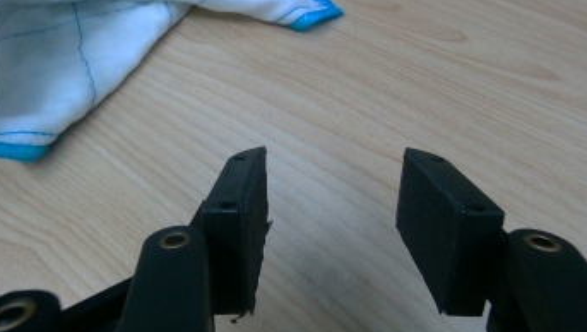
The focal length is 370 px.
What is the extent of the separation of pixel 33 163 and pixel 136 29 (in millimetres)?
83

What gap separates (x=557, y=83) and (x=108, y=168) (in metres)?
0.218

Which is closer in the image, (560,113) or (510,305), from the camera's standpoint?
(510,305)

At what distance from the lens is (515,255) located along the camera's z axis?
6.5 centimetres

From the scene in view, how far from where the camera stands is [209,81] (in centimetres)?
18.2

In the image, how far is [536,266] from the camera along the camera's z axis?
2.46 inches

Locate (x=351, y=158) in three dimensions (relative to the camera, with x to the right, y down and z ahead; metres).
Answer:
(0.025, -0.003, 0.159)

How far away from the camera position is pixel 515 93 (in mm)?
182

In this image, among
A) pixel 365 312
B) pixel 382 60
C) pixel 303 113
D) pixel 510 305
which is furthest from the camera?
pixel 382 60

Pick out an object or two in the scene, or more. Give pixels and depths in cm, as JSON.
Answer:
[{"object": "woodgrain bench", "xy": [468, 69], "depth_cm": 19.1}]

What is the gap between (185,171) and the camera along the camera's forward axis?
15.3cm

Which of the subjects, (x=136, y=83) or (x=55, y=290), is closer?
(x=55, y=290)

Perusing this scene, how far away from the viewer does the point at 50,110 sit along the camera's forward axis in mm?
158

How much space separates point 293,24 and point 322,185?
10.0 centimetres

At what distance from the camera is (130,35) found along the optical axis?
19.0 centimetres

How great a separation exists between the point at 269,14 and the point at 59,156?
0.408 feet

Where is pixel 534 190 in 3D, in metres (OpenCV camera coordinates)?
(0.100, 0.010, 0.152)

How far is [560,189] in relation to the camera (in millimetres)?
153
